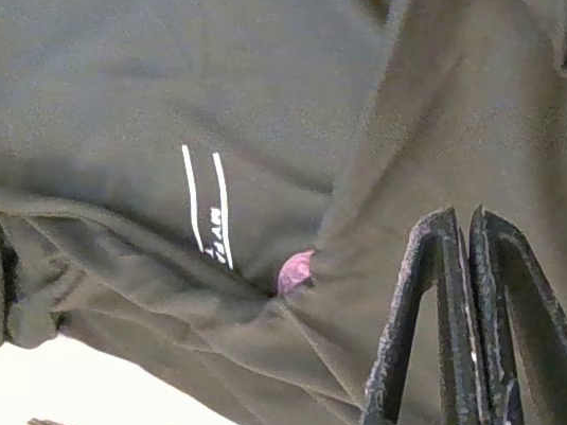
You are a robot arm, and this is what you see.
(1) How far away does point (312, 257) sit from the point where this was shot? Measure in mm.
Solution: Roughly 231 millimetres.
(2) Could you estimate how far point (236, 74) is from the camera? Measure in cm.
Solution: I'd estimate 26.5 centimetres.
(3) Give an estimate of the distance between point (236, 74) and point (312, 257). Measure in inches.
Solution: Estimated: 3.1 inches.
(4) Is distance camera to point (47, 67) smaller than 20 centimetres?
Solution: No
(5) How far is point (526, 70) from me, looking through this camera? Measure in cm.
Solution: Its depth is about 15.6 centimetres.
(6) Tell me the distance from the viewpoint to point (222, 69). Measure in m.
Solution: Close to 0.270 metres.
